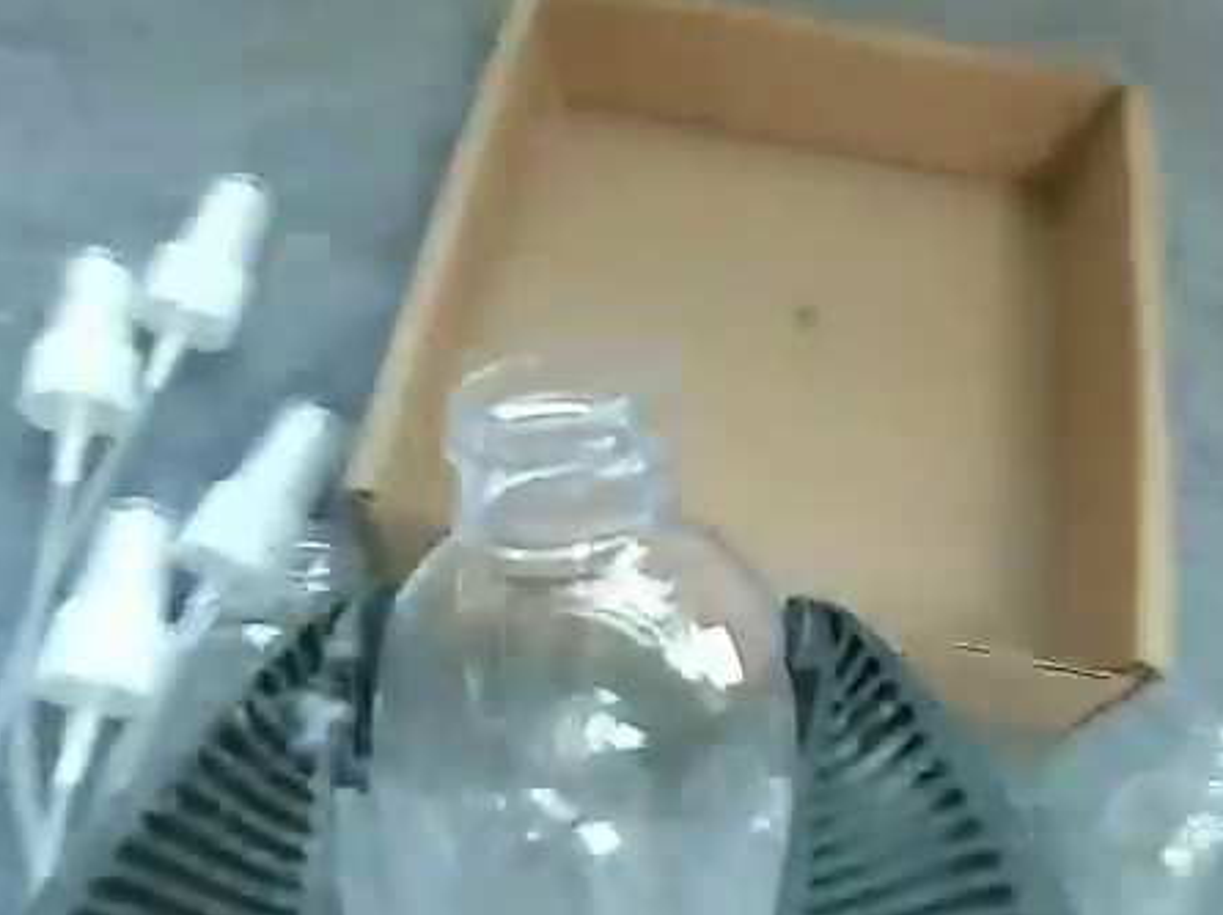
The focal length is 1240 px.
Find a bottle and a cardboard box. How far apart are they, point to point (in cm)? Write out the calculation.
Bottle: at (1202, 875), depth ≈ 24.3 cm
Cardboard box: at (883, 234), depth ≈ 32.3 cm
Offset in the image plane ≈ 14.3 cm
Depth offset = 32.3 - 24.3 = 8.0 cm
Straight-line distance = √(offset in the image plane² + depth offset²) = √(14.3² + 8.0²) = 16.4 cm
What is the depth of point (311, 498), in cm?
27.0
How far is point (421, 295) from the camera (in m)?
0.257
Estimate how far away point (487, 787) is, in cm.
11.5
